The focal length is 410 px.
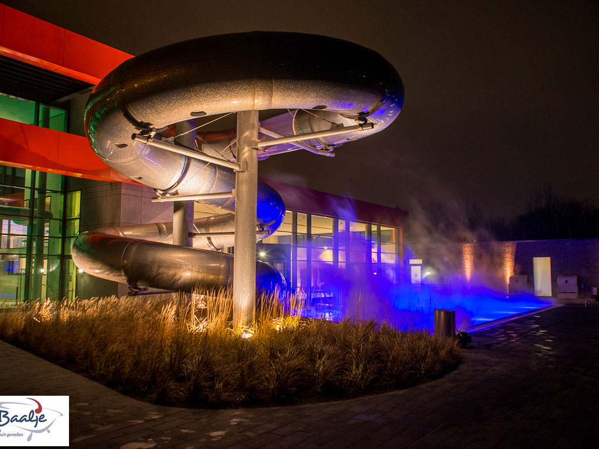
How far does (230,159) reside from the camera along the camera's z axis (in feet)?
34.6

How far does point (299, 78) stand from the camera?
541cm

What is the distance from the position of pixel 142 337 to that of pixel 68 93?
13701 mm

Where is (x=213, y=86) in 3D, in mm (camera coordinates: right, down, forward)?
(-1136, -1821, 5362)

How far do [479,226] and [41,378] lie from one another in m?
54.2

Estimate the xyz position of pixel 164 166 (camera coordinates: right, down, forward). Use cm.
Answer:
(-249, -107, 748)

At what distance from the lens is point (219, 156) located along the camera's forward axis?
9.15 m

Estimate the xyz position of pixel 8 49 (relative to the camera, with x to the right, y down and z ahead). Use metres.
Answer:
(-7.87, -4.74, 11.05)

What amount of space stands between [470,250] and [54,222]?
2673cm

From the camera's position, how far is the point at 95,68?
12772mm

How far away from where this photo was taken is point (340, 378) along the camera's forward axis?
17.2 feet

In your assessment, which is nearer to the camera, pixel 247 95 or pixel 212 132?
pixel 247 95

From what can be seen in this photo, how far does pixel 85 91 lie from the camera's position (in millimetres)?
15178

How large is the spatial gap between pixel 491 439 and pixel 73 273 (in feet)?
53.4

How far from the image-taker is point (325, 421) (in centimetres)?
413

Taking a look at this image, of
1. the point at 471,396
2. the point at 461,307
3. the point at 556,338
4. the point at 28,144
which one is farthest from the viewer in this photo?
the point at 461,307

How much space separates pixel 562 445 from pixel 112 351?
5485 mm

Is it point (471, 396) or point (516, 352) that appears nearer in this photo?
point (471, 396)

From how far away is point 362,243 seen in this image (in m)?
29.8

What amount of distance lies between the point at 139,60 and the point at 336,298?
6.77m

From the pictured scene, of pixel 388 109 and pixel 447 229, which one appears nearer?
pixel 388 109

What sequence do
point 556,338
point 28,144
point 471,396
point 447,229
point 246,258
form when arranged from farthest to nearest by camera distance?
point 447,229, point 28,144, point 556,338, point 246,258, point 471,396

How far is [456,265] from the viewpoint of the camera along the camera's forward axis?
102 ft
